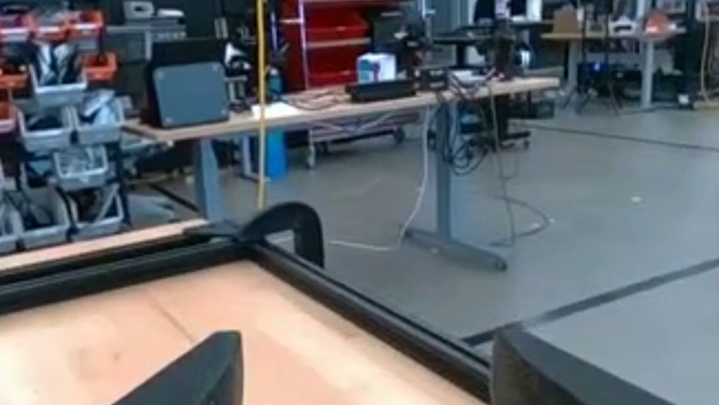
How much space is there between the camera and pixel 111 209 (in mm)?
2208

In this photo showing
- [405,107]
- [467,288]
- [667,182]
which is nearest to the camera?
[405,107]

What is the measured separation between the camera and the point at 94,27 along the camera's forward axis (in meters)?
2.11

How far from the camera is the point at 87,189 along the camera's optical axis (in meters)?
2.16

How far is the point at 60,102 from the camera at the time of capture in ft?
6.72

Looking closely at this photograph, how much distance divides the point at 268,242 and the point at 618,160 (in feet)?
14.97

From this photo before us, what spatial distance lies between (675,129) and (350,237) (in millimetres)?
3253

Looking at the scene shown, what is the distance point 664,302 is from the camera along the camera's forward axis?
267.2 centimetres

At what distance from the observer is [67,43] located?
2083mm

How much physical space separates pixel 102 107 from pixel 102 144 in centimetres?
11.4

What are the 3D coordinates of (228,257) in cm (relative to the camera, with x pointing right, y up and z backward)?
(-13.2, -5.6, -70.8)

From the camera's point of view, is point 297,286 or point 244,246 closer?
point 297,286

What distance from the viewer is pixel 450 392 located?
45.1 centimetres

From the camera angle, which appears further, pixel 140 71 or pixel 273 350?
pixel 140 71

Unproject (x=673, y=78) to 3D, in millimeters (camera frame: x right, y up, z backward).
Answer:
(2656, 1047, -6387)

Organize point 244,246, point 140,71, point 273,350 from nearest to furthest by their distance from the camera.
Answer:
1. point 273,350
2. point 244,246
3. point 140,71

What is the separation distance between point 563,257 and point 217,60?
68.87 inches

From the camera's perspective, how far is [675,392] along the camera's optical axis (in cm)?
205.2

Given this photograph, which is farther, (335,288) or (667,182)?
(667,182)

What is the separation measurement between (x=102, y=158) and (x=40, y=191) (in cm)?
21.3

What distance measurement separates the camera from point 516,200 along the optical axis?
406.7 centimetres

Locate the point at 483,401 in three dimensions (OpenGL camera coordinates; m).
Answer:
(0.074, -0.121, -0.437)

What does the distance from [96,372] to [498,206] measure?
141.29 inches
